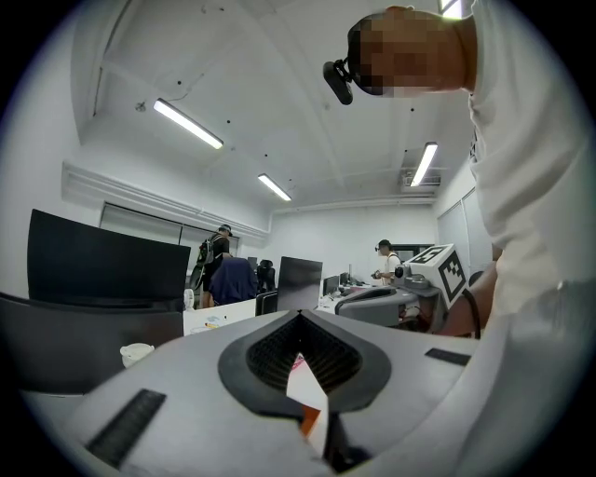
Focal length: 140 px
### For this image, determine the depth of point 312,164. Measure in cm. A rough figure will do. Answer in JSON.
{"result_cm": 311}

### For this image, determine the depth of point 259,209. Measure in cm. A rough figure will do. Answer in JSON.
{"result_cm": 458}

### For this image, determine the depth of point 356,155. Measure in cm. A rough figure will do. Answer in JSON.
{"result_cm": 266}

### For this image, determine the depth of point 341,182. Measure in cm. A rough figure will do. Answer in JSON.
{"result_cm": 354}

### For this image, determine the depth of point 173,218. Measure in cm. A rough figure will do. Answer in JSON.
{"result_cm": 262}

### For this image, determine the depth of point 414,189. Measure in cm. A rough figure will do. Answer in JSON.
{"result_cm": 276}

